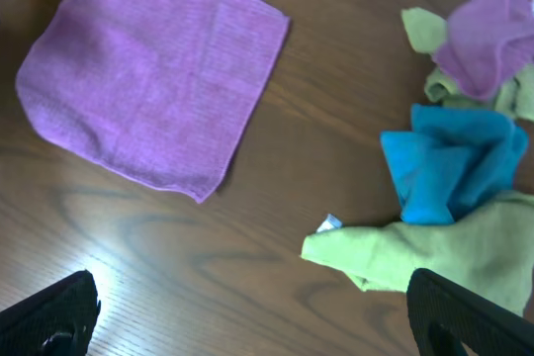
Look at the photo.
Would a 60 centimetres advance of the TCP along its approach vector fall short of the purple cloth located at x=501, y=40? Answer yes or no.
No.
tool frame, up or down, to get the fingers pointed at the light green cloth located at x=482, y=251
Down.
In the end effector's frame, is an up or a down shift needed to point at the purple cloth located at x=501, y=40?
Up.
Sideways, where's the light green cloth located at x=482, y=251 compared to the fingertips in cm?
Right: 27.2 centimetres.
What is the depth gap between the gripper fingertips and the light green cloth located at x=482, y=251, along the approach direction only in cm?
23.1 centimetres.
